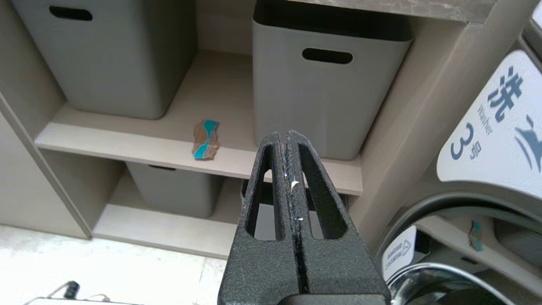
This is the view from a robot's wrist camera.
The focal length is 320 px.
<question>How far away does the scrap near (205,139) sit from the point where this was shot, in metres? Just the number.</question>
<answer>0.732</answer>
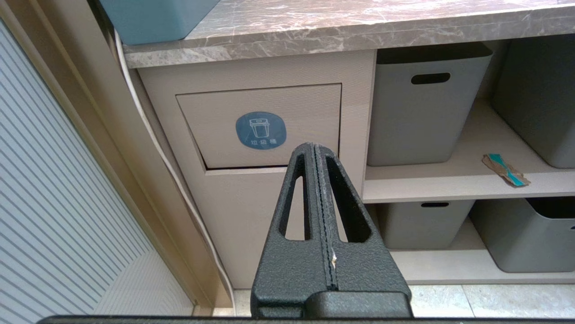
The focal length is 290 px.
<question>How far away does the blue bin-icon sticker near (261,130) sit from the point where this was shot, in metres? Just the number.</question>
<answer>0.590</answer>
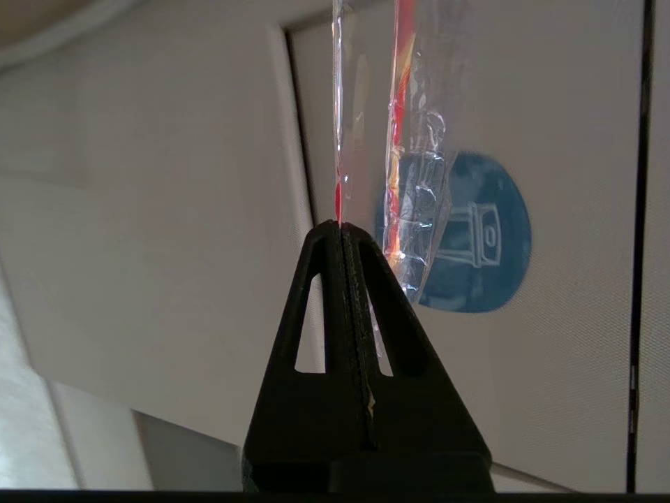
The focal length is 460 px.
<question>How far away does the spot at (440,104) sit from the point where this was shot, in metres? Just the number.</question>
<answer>0.247</answer>
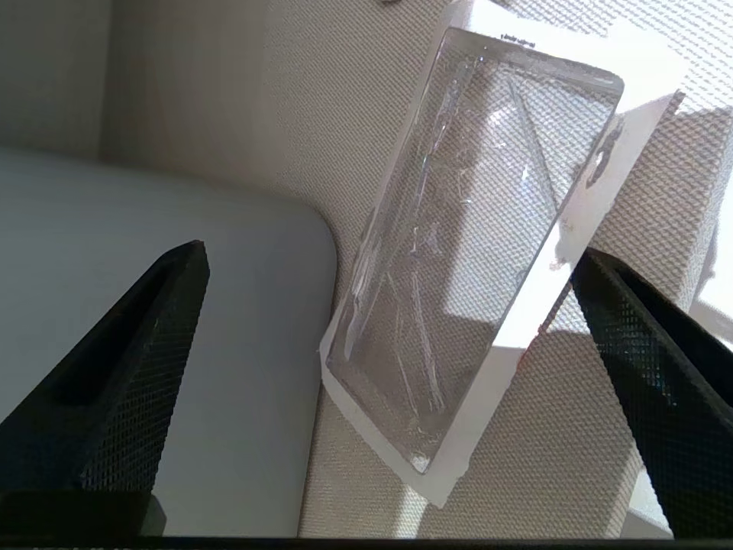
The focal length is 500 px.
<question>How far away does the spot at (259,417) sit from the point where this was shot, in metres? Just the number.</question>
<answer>0.214</answer>
